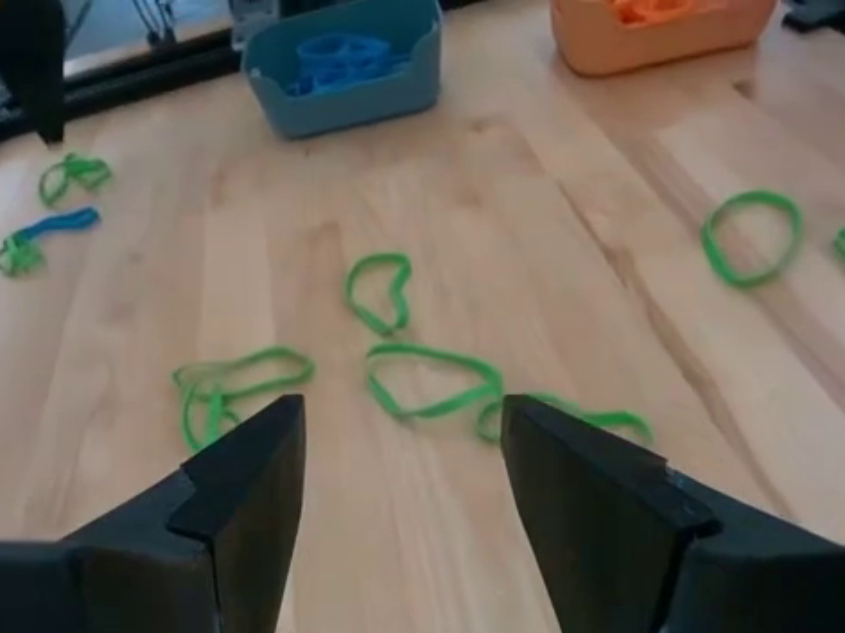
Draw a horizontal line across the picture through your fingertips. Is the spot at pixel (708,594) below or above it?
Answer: below
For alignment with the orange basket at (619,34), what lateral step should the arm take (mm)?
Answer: right: 172
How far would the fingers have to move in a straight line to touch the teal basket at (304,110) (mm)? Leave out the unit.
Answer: 384
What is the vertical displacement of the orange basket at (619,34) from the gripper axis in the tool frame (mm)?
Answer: up: 111
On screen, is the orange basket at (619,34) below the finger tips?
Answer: no
